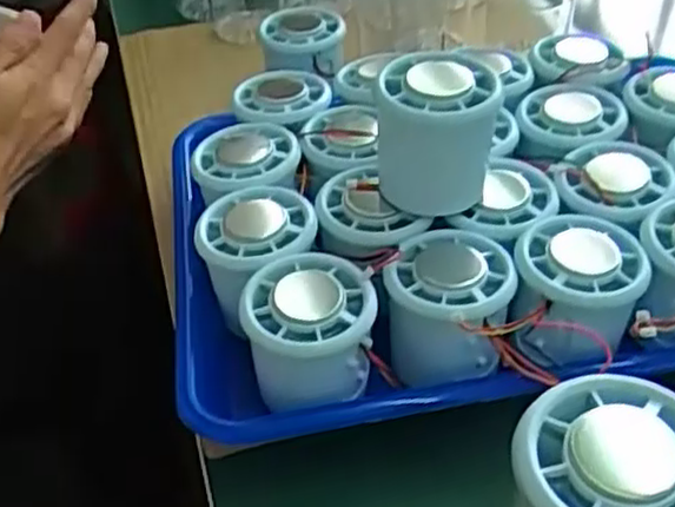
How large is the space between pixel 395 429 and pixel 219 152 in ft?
0.550

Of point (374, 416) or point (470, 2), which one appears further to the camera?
point (470, 2)

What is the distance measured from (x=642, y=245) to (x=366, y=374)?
0.436ft

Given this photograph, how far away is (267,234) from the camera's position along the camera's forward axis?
15.17 inches

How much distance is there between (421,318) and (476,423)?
5.6cm

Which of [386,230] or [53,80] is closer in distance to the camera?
[386,230]

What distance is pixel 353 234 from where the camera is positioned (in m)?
0.392

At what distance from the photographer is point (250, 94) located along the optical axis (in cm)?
47.1

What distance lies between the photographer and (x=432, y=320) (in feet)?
1.163

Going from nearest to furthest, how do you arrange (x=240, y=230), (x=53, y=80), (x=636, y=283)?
1. (x=636, y=283)
2. (x=240, y=230)
3. (x=53, y=80)

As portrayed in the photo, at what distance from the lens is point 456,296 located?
35.6 centimetres

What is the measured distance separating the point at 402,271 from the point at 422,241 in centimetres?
2.1

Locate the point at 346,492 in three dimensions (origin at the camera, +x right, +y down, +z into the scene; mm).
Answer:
(4, 106, 381)

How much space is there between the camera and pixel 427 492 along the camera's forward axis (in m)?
0.377

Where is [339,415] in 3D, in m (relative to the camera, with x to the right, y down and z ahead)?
(0.001, 0.067, 0.354)

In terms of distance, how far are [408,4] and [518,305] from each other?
1.189 feet

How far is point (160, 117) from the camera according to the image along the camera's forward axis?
2.266ft

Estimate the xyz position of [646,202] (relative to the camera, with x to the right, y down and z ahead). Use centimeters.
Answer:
(14.3, -2.4, 39.7)

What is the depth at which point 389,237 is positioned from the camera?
38.7 cm

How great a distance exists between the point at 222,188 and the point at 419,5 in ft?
1.019

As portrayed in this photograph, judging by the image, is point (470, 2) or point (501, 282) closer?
point (501, 282)

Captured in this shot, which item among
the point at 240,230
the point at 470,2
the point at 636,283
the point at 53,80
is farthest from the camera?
the point at 470,2

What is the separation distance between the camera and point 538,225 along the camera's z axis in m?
0.386
